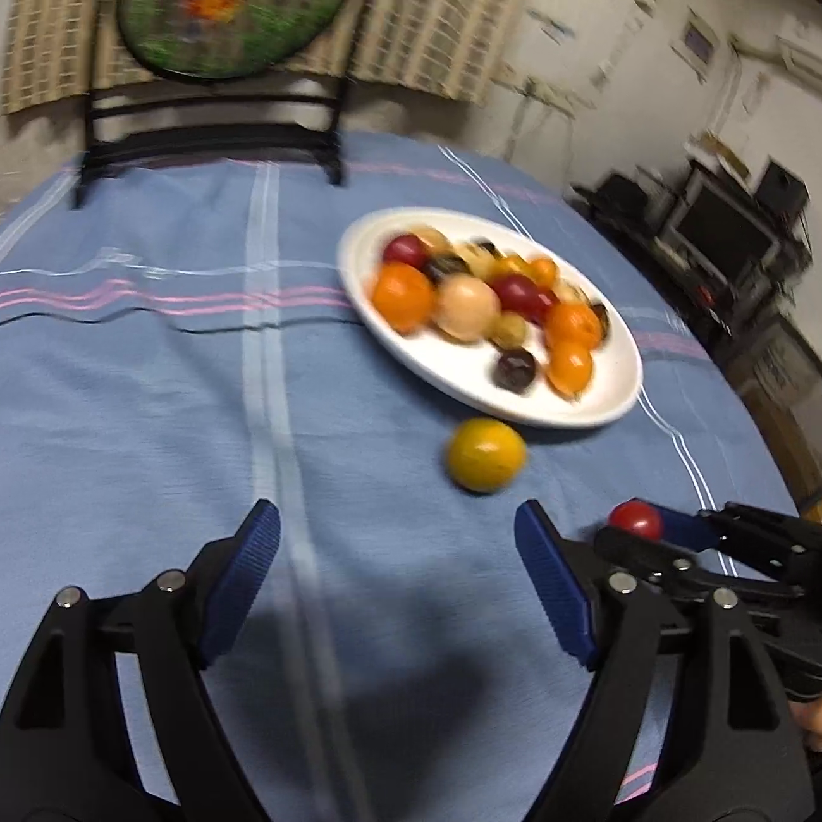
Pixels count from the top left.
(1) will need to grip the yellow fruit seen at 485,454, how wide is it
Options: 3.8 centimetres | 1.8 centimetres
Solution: 3.8 centimetres
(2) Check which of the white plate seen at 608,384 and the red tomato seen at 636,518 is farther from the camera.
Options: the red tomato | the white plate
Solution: the white plate
